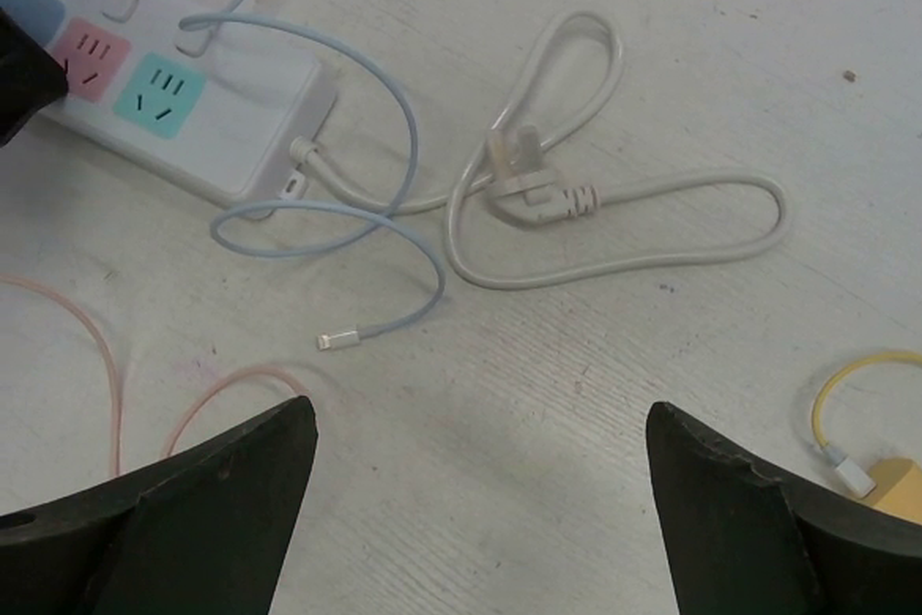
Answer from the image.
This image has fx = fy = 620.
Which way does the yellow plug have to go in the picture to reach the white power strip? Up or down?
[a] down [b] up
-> b
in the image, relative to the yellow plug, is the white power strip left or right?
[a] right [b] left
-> b
